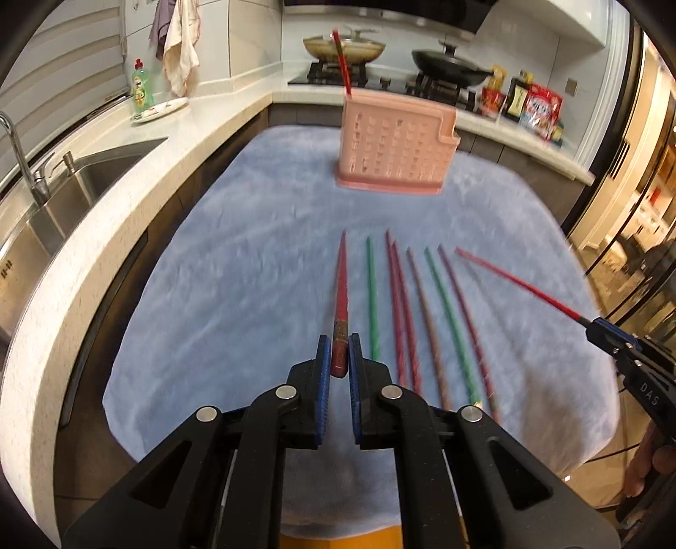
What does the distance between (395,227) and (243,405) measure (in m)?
0.284

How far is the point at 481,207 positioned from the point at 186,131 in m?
0.611

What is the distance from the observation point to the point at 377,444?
0.061 m

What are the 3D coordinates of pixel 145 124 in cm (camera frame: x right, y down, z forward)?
(-54.8, -42.3, 49.1)

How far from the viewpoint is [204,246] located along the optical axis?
0.295 m

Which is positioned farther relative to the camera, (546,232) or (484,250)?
(546,232)

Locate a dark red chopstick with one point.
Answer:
(341,295)

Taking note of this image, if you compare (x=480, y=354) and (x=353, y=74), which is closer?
(x=480, y=354)

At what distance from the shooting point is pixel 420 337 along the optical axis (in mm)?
248

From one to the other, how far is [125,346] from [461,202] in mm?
534

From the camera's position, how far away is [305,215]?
1.125 ft

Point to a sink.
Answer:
[76,178]

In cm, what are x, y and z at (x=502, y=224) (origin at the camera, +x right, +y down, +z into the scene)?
(28.8, -8.7, 38.9)

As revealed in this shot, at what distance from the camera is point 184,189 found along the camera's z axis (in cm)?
37.8

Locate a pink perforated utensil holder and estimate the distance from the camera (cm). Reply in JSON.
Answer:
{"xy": [395, 153], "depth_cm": 35.2}

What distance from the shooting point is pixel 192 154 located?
36.1 cm

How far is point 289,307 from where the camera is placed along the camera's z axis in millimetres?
256

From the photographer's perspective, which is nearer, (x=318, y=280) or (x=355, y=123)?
(x=318, y=280)

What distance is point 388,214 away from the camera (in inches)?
14.31

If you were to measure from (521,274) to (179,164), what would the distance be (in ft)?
1.826
